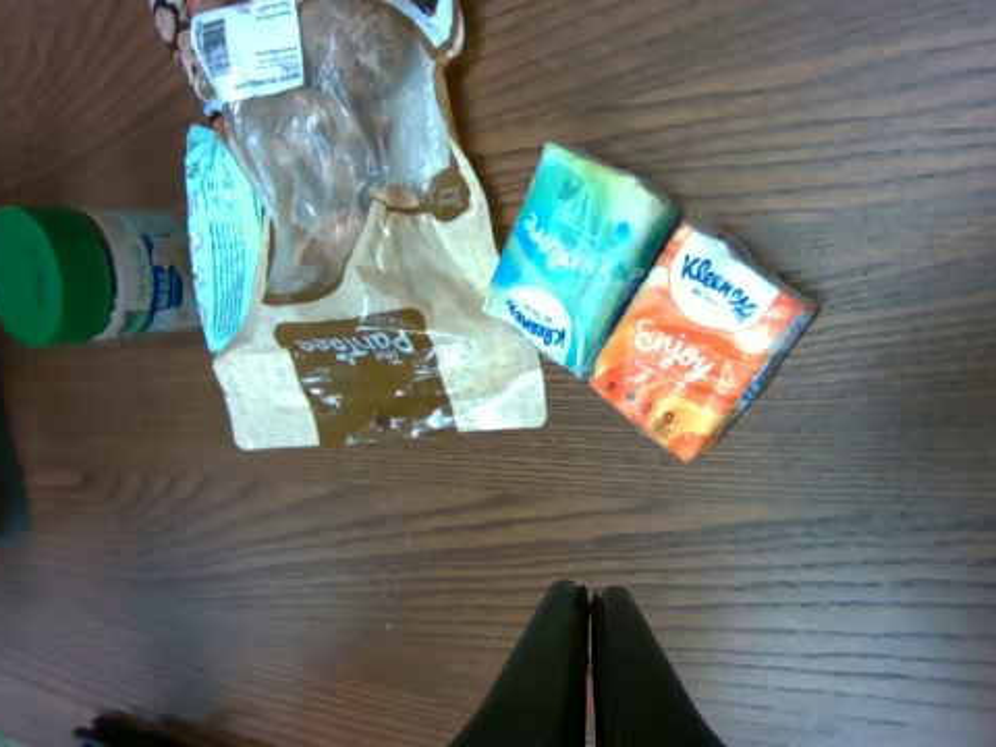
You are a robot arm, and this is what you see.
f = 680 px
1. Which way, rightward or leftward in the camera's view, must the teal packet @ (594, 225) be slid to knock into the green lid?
leftward
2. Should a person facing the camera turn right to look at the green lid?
yes
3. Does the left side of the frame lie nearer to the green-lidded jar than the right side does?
yes
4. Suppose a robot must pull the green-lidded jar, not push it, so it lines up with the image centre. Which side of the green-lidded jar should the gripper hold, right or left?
right
